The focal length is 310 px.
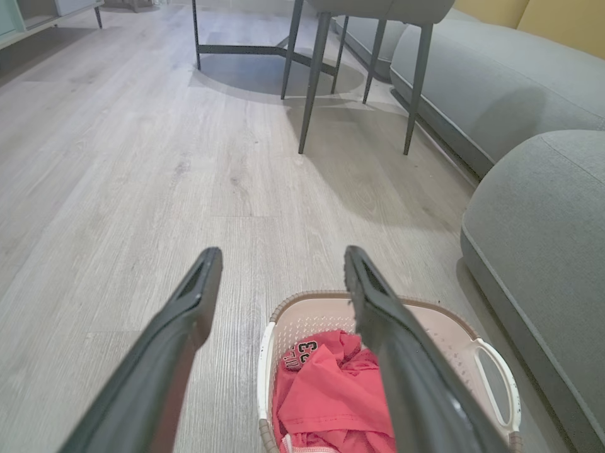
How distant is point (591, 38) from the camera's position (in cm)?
121.2

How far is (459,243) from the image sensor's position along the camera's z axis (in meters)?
0.792

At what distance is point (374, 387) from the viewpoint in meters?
0.443

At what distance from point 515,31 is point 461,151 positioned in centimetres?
64.9

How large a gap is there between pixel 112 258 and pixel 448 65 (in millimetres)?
1242

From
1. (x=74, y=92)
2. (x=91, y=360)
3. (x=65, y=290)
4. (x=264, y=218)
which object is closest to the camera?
(x=91, y=360)

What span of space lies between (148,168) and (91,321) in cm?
48.8

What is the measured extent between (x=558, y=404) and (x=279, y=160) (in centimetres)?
85.3

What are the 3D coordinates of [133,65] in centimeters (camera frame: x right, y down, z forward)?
(-84.8, -81.1, 146.3)

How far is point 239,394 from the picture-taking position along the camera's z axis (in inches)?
19.13

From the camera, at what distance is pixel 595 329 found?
403 millimetres

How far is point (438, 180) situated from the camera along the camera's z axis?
997 mm

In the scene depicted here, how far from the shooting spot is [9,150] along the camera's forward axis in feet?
2.868

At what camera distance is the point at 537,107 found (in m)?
0.773

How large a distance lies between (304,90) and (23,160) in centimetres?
111.6

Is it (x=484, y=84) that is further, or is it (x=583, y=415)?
(x=484, y=84)

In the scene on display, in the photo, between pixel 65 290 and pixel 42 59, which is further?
pixel 42 59

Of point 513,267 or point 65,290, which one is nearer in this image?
point 513,267

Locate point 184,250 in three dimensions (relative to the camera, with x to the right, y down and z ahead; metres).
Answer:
(-0.268, 0.052, 0.686)

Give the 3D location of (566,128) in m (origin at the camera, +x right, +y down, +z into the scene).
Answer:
(0.610, -0.228, 0.702)

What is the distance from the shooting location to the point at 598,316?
401mm

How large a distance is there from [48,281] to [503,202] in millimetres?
886

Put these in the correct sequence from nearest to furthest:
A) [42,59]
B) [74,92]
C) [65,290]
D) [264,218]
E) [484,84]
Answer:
[65,290]
[264,218]
[484,84]
[74,92]
[42,59]
